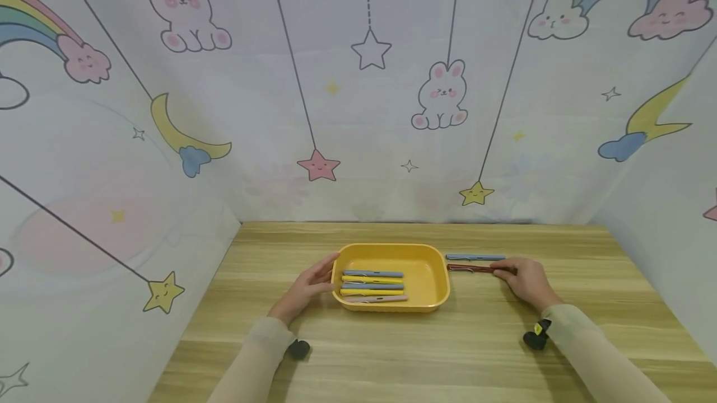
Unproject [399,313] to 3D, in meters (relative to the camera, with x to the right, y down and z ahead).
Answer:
(0.078, 0.266, 0.583)

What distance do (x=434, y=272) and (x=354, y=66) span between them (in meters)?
0.501

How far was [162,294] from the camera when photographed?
525 mm

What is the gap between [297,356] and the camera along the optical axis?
1.699ft

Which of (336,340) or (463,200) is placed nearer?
(336,340)

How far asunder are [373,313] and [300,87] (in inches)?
20.95

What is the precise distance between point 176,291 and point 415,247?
519 mm

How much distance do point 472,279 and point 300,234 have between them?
1.491ft

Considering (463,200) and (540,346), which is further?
(463,200)

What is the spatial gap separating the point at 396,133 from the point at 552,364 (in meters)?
0.565

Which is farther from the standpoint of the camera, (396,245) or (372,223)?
(372,223)

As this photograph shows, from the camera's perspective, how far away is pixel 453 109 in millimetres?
543

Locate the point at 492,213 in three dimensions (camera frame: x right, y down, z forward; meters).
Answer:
(0.357, 0.037, 0.755)

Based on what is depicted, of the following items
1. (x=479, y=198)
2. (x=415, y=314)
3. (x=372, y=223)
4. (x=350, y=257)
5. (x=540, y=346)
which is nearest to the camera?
(x=540, y=346)

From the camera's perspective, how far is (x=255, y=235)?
0.758 meters

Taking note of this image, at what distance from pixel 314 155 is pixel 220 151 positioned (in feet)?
0.708

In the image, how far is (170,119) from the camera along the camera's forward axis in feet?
1.892

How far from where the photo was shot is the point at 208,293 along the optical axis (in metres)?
0.627

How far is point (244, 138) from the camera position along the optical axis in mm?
615

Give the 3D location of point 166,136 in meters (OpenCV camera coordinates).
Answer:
(-0.399, -0.147, 0.558)

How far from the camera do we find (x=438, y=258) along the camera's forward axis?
2.005ft

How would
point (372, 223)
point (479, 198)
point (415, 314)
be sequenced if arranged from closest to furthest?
1. point (415, 314)
2. point (479, 198)
3. point (372, 223)

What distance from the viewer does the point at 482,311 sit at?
576 mm
